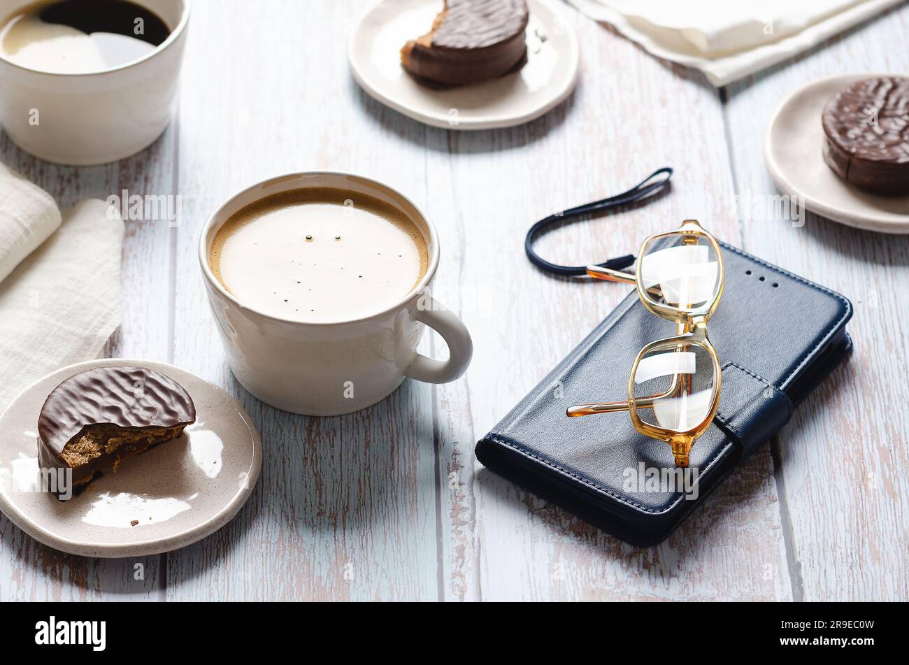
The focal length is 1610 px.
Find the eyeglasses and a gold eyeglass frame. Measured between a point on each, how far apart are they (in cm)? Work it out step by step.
Eyeglasses: pixel (682, 356), depth ≈ 65.8 cm
Gold eyeglass frame: pixel (678, 342), depth ≈ 66.2 cm
Gap across the image ≈ 0.6 cm
Depth gap = 66.2 - 65.8 = 0.4 cm
Total distance = √(gap across the image² + depth gap²) = √(0.6² + 0.4²) = 0.7 cm
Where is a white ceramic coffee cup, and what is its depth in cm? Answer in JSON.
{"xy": [333, 346], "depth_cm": 62.9}
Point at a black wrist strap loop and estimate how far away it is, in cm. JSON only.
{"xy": [589, 208], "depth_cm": 76.7}
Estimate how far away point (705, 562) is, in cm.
63.7
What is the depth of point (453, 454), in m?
0.669
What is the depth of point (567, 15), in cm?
87.5
